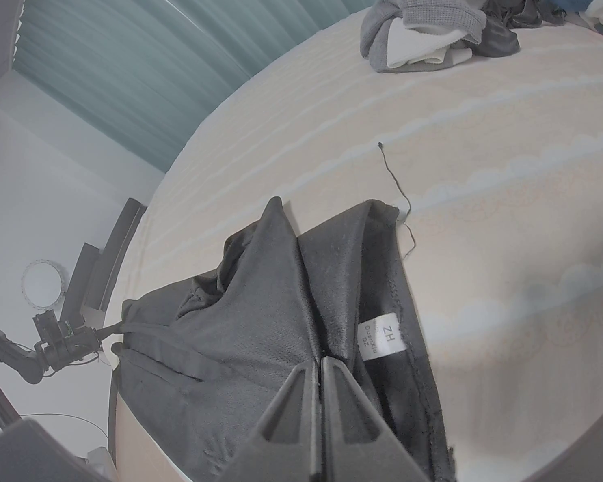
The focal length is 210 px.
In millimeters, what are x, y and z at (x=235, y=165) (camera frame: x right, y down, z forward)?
(-118, -134, 359)

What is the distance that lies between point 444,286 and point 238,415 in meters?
0.155

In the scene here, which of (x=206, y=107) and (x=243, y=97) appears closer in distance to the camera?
(x=243, y=97)

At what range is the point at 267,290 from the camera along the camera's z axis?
0.148m

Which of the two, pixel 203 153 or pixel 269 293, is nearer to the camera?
pixel 269 293

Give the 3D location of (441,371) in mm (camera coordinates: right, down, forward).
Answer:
(68, 63, 79)

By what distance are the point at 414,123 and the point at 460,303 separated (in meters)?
0.152

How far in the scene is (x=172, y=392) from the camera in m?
0.175

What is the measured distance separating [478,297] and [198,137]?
122.3cm

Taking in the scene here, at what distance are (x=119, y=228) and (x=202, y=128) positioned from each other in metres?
1.546

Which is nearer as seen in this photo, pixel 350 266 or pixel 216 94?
pixel 350 266

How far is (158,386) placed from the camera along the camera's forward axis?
0.652 ft

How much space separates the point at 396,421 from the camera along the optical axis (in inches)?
2.97

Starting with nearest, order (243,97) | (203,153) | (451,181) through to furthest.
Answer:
(451,181) → (203,153) → (243,97)

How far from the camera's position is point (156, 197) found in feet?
3.032

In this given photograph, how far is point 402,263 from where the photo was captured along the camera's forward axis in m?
0.116

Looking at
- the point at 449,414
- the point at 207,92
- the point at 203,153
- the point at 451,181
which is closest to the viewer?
the point at 449,414

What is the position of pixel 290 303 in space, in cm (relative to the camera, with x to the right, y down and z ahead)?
(-0.7, 3.9, 12.8)

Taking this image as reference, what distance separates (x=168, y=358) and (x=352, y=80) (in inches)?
17.39

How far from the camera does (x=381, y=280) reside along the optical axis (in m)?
0.111

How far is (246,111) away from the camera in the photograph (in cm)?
54.4

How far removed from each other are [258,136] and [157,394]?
0.426 meters

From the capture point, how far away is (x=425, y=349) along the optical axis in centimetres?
8.7
